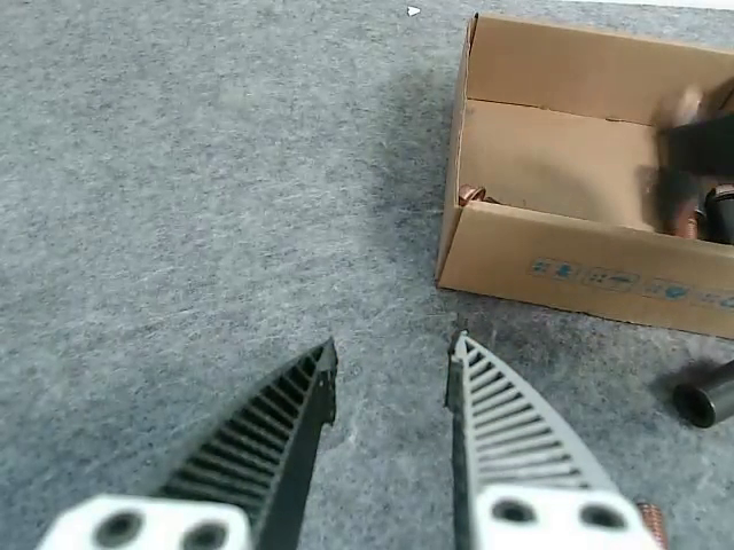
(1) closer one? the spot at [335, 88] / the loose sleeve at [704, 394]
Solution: The loose sleeve at [704, 394].
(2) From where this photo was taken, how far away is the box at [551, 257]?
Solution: Approx. 20.2 centimetres.
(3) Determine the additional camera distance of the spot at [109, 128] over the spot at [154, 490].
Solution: Approx. 20.5 centimetres.
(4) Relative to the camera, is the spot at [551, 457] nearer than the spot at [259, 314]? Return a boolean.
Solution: True
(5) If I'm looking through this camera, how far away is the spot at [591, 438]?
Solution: Approx. 19.3 centimetres.
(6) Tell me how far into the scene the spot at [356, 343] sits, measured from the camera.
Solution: Approx. 21.2 centimetres.
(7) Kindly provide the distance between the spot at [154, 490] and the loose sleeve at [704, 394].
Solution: Approx. 19.8 centimetres.
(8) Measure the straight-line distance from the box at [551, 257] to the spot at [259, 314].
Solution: Approx. 12.0 centimetres.
